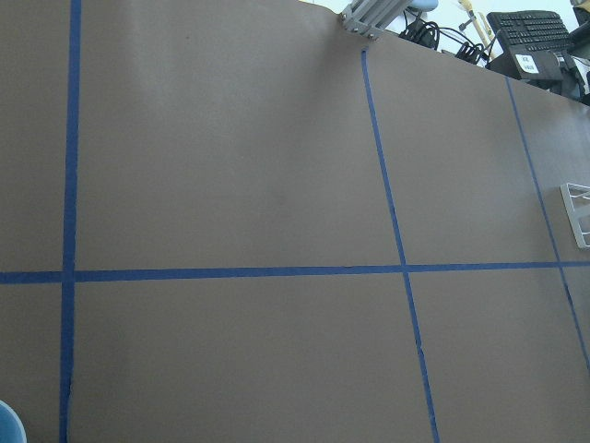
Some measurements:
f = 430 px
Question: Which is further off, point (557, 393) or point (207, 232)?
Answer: point (557, 393)

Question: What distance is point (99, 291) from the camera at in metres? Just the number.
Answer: 0.378

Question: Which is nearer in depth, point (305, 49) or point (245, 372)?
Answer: point (245, 372)

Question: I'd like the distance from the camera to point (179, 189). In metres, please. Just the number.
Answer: 0.445

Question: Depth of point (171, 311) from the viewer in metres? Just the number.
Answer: 0.404

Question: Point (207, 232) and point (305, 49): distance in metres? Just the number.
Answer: 0.316

